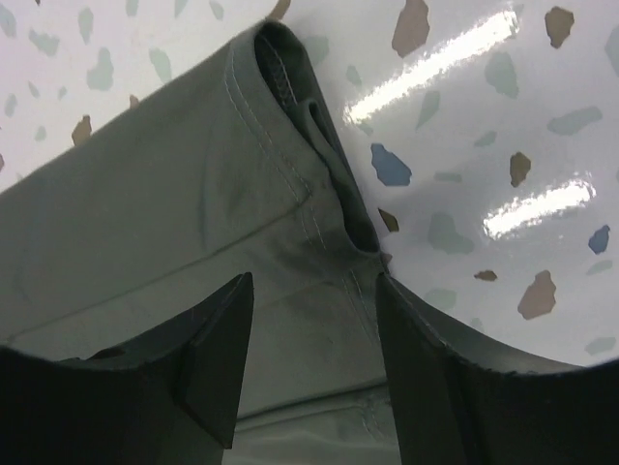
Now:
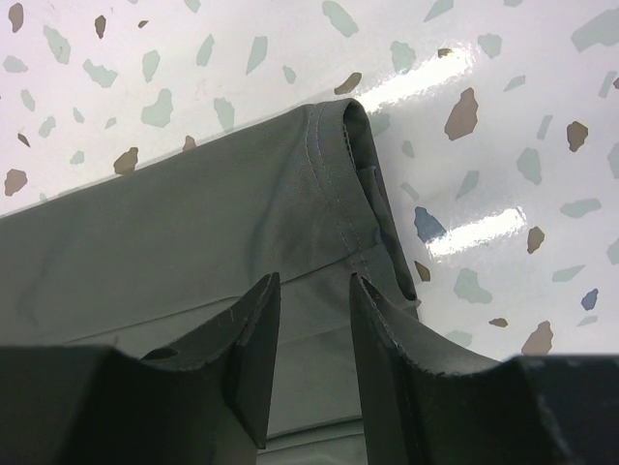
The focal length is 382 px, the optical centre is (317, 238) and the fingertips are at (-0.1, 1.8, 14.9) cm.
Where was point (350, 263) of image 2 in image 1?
[300, 215]
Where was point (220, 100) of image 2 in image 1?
[154, 51]
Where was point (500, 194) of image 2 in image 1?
[468, 116]
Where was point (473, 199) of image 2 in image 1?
[436, 126]
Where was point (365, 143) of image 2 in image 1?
[304, 75]
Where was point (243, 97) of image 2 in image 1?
[176, 44]
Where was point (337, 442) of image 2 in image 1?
[317, 417]
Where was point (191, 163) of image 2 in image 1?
[130, 124]
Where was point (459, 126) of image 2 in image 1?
[409, 38]
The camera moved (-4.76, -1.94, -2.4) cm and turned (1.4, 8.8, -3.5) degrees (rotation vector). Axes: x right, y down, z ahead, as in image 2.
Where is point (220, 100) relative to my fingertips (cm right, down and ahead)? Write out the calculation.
In image 1: (154, 51)
Lens distortion: small
Corrected for the turn = (154, 51) rotated by (-1.4, -8.8, 3.5) degrees = (95, 36)
Parallax in x = 95 - 220 = -125 px
Pixels from centre = 95 - 317 = -222 px
Depth = (focal length · move right - pixels from centre · move ahead) / parallax = (382 · (-4.76) - (-222) · (-2.4)) / (-125) = (-1818.32 - 532.8) / (-125) = -2351.12 / (-125) = 18.8 cm
Right of the camera = (x - centre x) · depth / focal length = (220 - 317) · 18.8 / 382 = -4.8 cm
Down from the camera = (y - centre y) · depth / focal length = (100 - 238) · 18.8 / 382 = -6.8 cm
From the fingertips = (right, down, depth) - fingertips = (-4.8, -6.8, 18.8) - (-0.1, 1.8, 14.9) = (-4.7, -8.6, 3.9) cm
If I closed now, would that point be between the fingertips? no
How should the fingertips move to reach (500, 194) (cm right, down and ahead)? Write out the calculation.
In image 1: (468, 116)
Lens distortion: small
Corrected for the turn = (468, 116) rotated by (-1.4, -8.8, 3.5) degrees = (409, 139)
Parallax in x = 409 - 500 = -91 px
Pixels from centre = 409 - 317 = 92 px
Depth = (focal length · move right - pixels from centre · move ahead) / parallax = (382 · (-4.76) - 92 · (-2.4)) / (-91) = (-1818.32 - (-220.8)) / (-91) = -1597.52 / (-91) = 17.6 cm
Right of the camera = (x - centre x) · depth / focal length = (500 - 317) · 17.6 / 382 = 8.4 cm
Down from the camera = (y - centre y) · depth / focal length = (194 - 238) · 17.6 / 382 = -2.0 cm
From the fingertips = (right, down, depth) - fingertips = (8.4, -2.0, 17.6) - (-0.1, 1.8, 14.9) = (8.5, -3.8, 2.7) cm
If I closed now, would that point be between the fingertips? no
